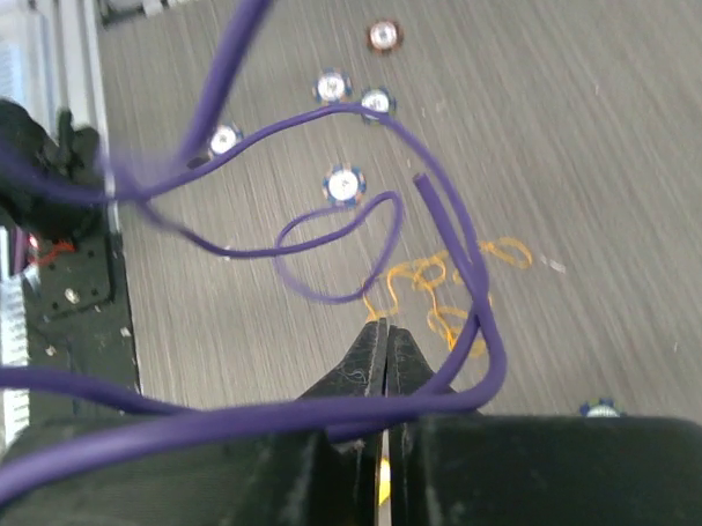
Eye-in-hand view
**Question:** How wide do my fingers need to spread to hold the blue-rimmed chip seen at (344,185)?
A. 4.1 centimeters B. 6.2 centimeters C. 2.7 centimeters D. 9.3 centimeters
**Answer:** A. 4.1 centimeters

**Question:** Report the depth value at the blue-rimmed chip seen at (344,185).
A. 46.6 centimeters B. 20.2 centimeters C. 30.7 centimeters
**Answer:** A. 46.6 centimeters

